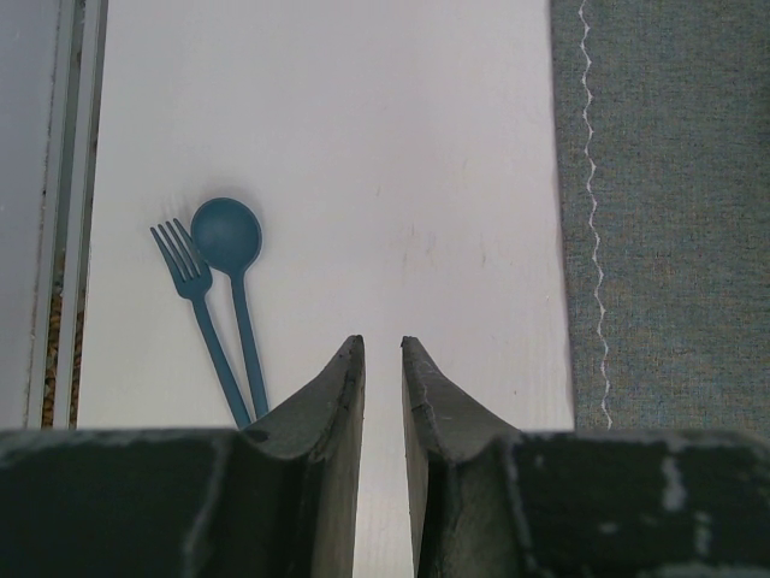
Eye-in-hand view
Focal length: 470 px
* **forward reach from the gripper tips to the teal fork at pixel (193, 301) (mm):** 98
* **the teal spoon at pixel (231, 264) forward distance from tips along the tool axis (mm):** 112
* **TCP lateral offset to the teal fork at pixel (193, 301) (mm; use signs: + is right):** -118
